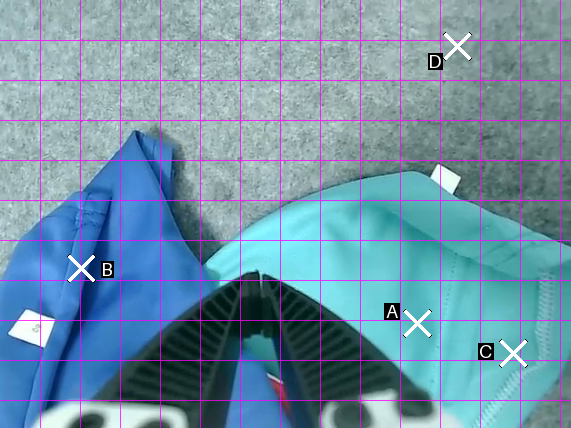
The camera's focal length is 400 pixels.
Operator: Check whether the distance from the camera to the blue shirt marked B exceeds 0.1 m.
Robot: Yes.
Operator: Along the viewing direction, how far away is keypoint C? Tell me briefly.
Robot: Estimated at 0.193 m.
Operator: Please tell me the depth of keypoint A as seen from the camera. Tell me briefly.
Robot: About 0.191 m.
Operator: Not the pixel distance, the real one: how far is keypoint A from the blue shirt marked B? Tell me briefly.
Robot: Straight line: 0.169 m.
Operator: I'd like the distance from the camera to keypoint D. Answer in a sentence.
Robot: Keypoint D sits about 0.203 m away.
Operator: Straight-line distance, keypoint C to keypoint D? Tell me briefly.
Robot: Around 0.151 m, point to point.
